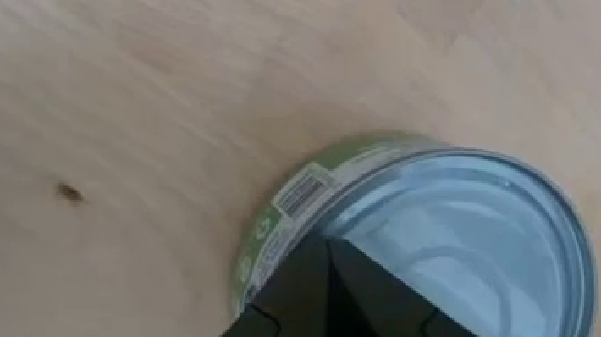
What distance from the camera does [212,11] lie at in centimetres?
12.7

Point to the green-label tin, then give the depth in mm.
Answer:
(444,237), 146 mm

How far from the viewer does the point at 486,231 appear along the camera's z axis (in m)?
0.149

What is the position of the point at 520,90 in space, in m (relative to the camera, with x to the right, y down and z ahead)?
(0.062, -0.022, 0.158)

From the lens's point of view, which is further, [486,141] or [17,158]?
[486,141]

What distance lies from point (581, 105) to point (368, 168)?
7.8 cm

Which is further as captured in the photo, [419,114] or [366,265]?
[419,114]

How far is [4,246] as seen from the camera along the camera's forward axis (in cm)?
12.2

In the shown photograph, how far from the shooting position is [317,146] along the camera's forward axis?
142 millimetres

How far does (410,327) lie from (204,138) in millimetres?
77

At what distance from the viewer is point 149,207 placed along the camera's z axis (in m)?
0.131

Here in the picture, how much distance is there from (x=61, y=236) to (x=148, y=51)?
4.8cm

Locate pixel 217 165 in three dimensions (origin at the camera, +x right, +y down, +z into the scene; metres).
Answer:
(-0.021, -0.001, 0.134)

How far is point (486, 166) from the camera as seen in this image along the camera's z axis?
141 millimetres

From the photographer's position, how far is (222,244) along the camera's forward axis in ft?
0.455

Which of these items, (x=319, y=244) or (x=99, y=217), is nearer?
(x=319, y=244)

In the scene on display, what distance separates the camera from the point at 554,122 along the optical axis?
0.164 m

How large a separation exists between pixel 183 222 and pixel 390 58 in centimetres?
6.7
